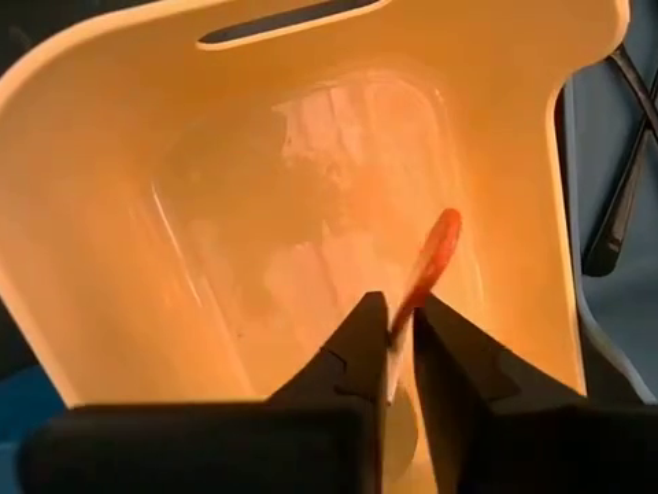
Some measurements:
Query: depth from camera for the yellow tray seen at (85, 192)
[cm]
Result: 11.5
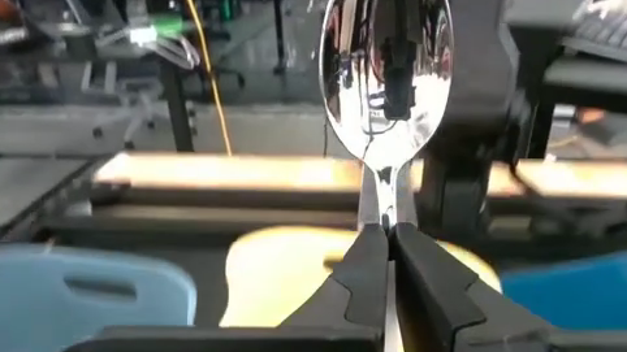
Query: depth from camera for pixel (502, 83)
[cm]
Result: 27.2
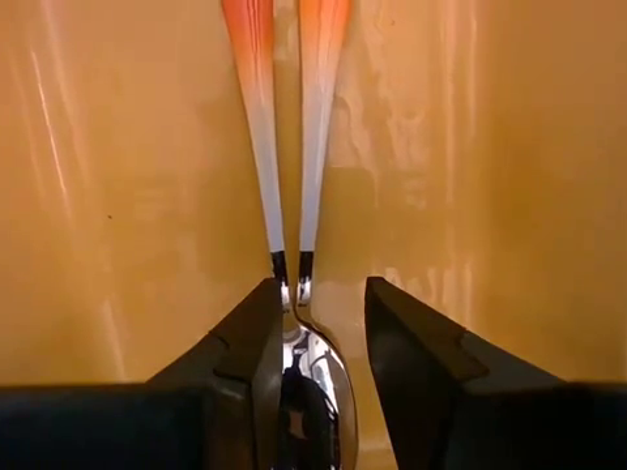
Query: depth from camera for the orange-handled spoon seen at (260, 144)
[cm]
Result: 11.1
